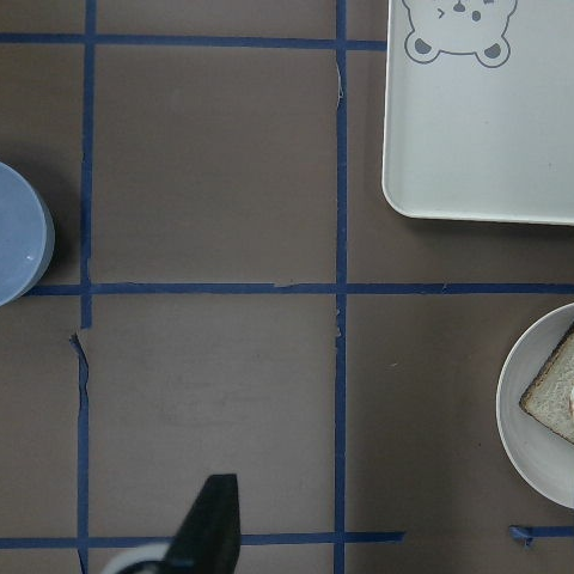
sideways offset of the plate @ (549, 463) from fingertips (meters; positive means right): +0.167
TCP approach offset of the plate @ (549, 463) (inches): 14.1
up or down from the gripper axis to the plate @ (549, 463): down
